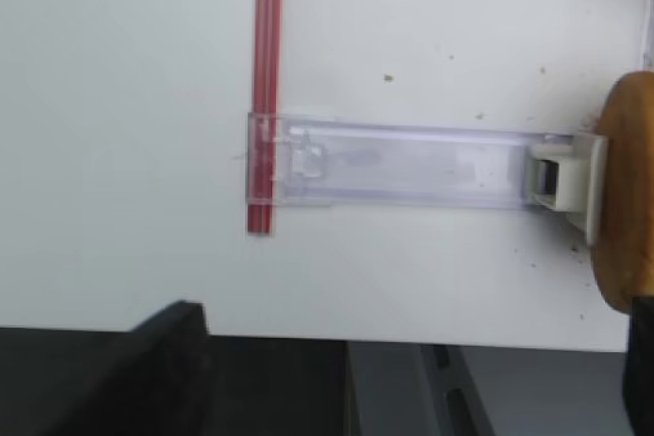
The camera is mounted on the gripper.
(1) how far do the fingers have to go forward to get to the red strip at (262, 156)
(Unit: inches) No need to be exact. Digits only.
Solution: 6
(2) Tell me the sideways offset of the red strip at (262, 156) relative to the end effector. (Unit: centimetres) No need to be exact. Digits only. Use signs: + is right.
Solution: -6
